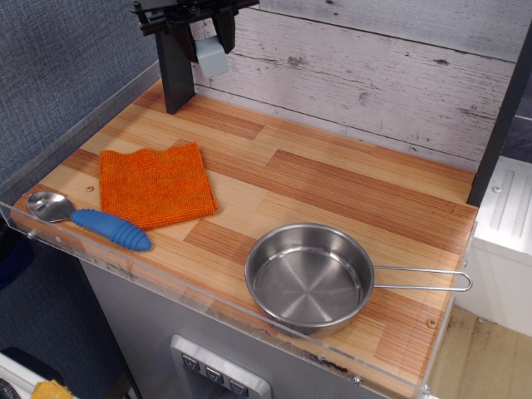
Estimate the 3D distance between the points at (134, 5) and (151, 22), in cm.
2.0
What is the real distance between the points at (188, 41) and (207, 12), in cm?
2.9
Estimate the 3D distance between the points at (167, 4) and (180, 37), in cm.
3.1
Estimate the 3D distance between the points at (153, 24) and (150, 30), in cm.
0.6
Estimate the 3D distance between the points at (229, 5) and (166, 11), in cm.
5.2
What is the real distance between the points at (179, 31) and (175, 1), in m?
0.025
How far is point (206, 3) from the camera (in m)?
0.426
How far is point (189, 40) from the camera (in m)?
0.435
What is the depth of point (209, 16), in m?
0.430
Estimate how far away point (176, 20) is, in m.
0.418
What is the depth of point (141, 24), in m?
0.424
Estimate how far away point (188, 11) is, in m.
0.425
